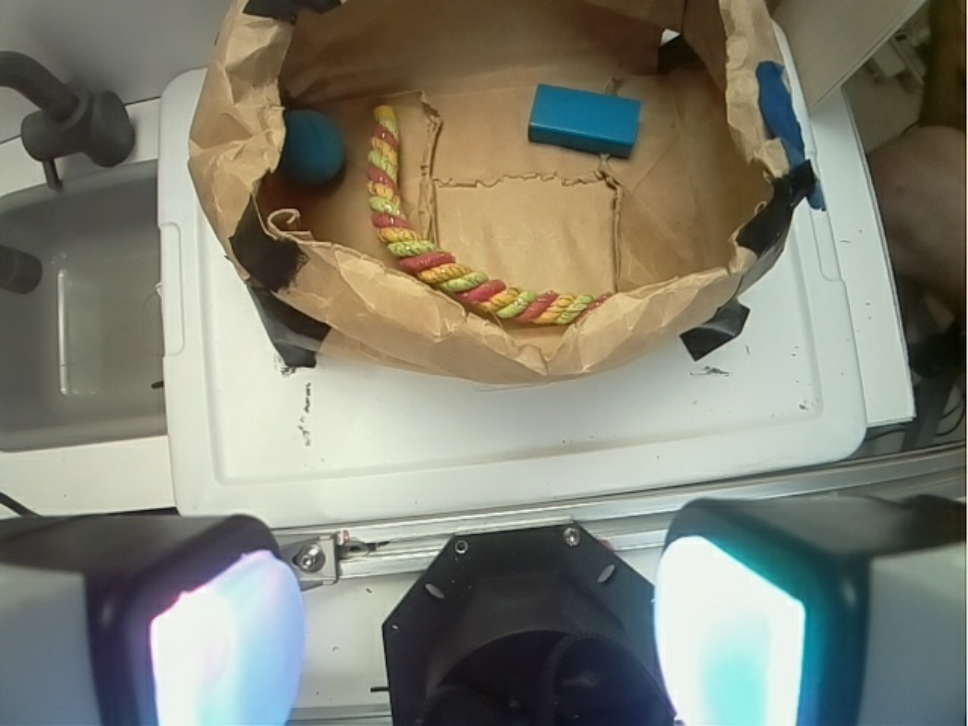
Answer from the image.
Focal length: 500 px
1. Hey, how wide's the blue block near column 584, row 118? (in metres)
Somewhere near 0.035 m.
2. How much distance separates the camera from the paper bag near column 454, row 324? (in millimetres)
It's roughly 168 mm from the lens.
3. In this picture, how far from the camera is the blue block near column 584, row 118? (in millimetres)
The depth is 283 mm.
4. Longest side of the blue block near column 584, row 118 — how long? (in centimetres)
I'd guess 6.2 cm.
